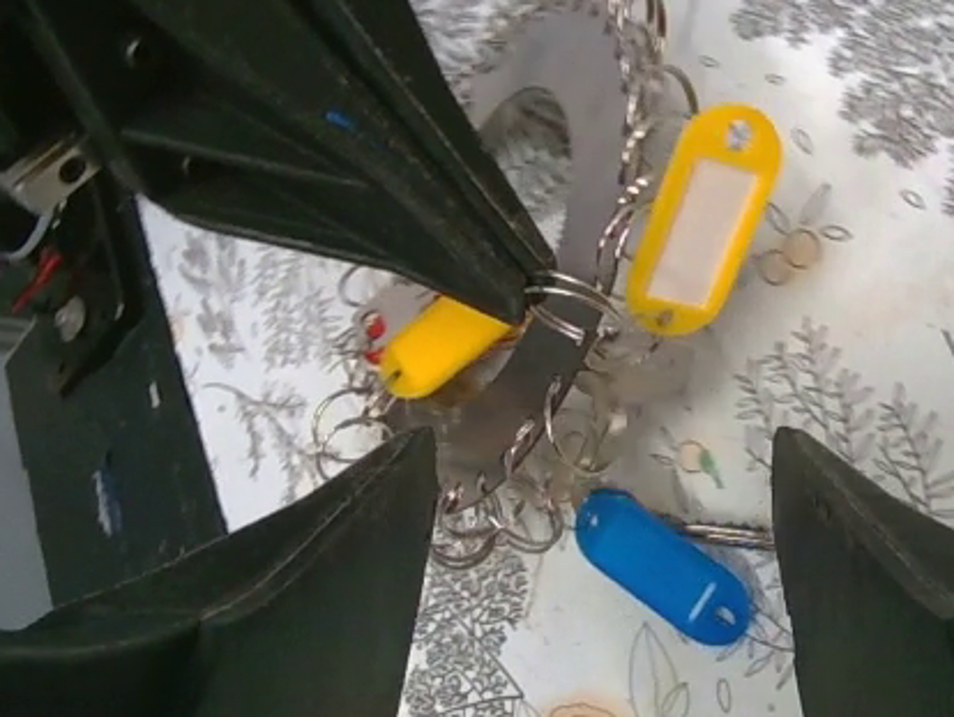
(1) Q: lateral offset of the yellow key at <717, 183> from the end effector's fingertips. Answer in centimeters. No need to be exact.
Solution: 2 centimetres to the right.
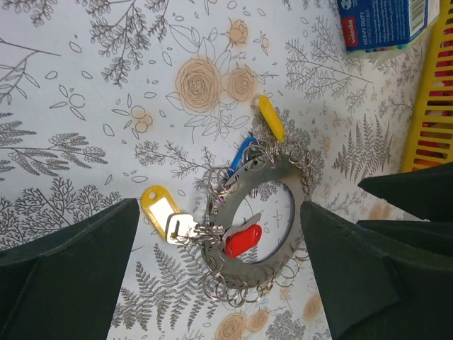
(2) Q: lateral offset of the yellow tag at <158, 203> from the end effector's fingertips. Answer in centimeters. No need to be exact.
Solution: 4 centimetres to the left.
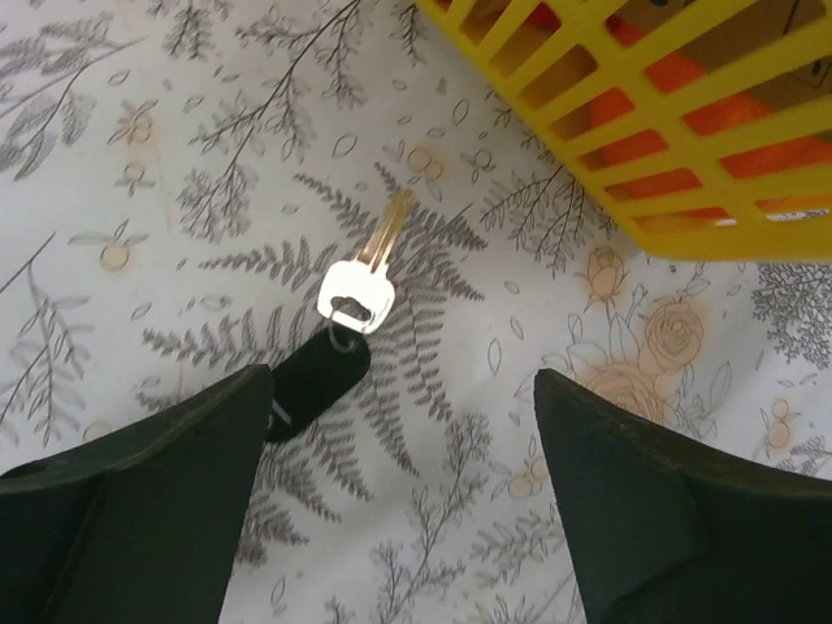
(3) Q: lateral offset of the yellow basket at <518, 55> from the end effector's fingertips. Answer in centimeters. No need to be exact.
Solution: 4 centimetres to the right.
